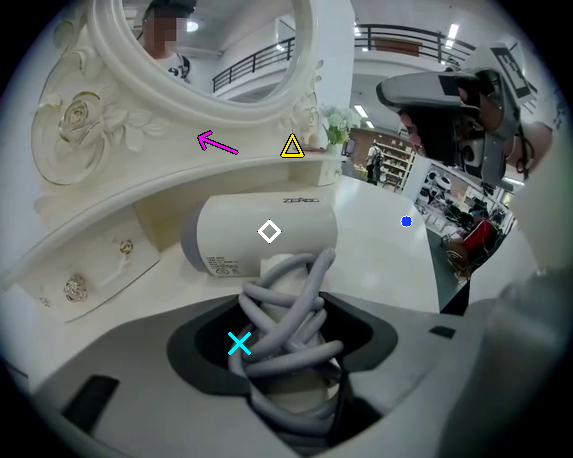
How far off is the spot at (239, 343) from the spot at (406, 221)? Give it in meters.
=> 0.370m
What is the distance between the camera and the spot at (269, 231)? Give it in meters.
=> 0.086m
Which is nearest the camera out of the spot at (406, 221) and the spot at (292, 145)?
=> The spot at (406, 221)
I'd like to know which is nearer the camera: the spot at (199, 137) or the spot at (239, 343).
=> The spot at (239, 343)
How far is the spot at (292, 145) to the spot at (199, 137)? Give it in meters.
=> 0.274m
